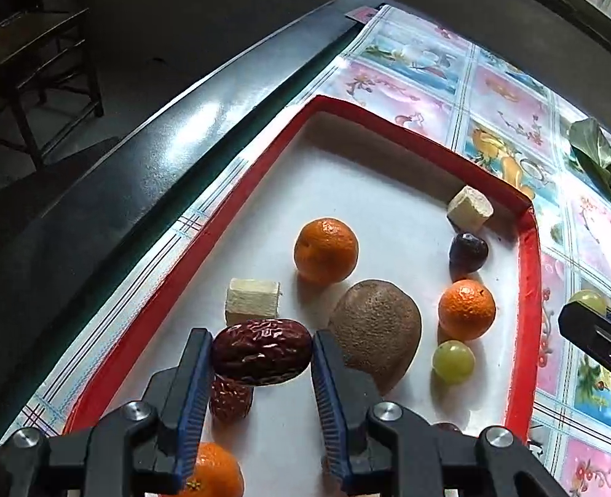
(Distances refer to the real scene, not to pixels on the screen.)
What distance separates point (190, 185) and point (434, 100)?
0.928ft

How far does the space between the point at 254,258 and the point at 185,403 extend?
0.444 feet

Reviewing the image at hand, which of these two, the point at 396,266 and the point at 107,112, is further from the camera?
the point at 107,112

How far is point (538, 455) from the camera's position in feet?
0.590

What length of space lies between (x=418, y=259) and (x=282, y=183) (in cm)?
10.2

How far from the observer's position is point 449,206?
268 millimetres

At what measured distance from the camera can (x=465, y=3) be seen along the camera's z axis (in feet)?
3.090

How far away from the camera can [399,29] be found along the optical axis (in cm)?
45.5

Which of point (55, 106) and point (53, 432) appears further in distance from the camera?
point (55, 106)

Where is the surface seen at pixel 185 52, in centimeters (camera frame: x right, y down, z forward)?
(-49.9, -84.8, 141.9)

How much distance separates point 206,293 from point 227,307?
0.027 meters

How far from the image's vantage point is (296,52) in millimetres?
360

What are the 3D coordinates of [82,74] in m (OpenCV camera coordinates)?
(-0.979, -0.789, 1.354)

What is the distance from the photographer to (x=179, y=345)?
0.574ft

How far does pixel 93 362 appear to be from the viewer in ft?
0.531

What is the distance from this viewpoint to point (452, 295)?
0.200 m

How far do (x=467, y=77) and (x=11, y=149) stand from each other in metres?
1.460

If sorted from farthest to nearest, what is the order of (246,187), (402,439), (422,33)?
1. (422,33)
2. (246,187)
3. (402,439)

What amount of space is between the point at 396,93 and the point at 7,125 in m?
1.501

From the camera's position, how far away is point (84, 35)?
99.7 cm

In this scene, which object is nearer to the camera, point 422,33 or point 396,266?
point 396,266

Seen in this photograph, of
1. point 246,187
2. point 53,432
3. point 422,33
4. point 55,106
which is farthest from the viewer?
point 55,106

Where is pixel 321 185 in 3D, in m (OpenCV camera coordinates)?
(0.011, -0.043, 0.256)
